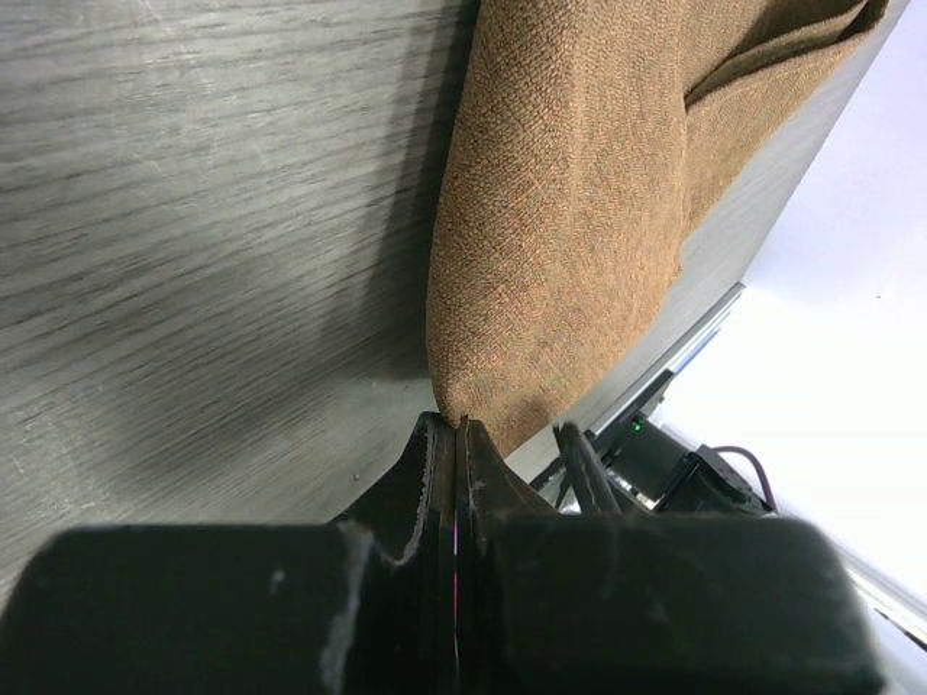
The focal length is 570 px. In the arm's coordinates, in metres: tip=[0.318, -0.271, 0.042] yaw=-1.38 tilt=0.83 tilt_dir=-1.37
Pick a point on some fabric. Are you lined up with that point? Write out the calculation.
Fabric: at (610, 116)
Where the gripper would land if lowered vertically: (379, 363)
Offset right in the picture ≈ 0.083 m
Offset up in the picture ≈ 0.047 m
Picture right, in the arm's axes = (cos(yaw), sin(yaw)) = (cos(-1.38), sin(-1.38)) = (0.190, -0.982)
Picture up, in the arm's axes = (-sin(yaw), cos(yaw)) = (0.982, 0.190)
Move = offset right · picture right + offset up · picture up = 0.083 · (0.190, -0.982) + 0.047 · (0.982, 0.190) = (0.062, -0.073) m
Target = tip + move = (0.318, -0.271) + (0.062, -0.073) = (0.380, -0.344) m
Distance to move = √(0.062² + (-0.073)²) = 0.096 m
Lined up (within 0.02 m)? 0.096 ≥ 0.02, so no
